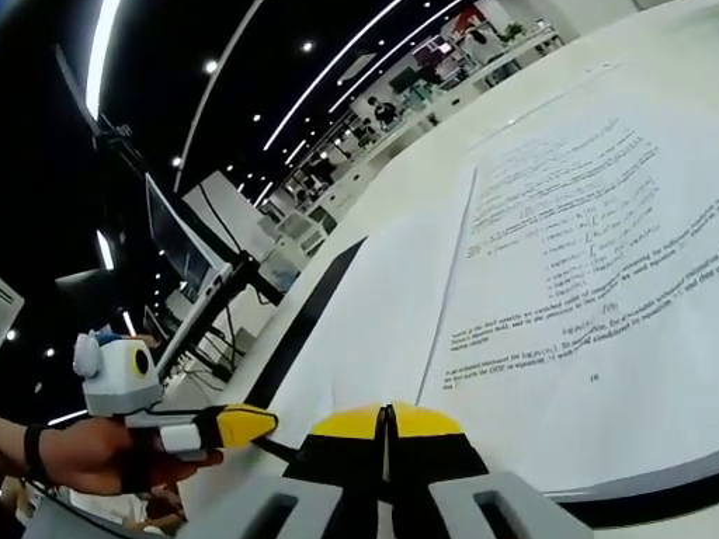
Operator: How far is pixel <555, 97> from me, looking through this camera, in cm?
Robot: Roughly 28.9 cm from the viewpoint.
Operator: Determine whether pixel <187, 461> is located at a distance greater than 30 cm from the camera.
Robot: nope
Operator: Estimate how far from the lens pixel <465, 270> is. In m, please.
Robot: The depth is 0.166 m.
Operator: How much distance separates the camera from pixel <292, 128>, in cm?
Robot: It's about 524.4 cm away.
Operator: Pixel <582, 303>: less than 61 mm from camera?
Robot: nope
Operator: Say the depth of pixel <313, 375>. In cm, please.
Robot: Maybe 22.4 cm.
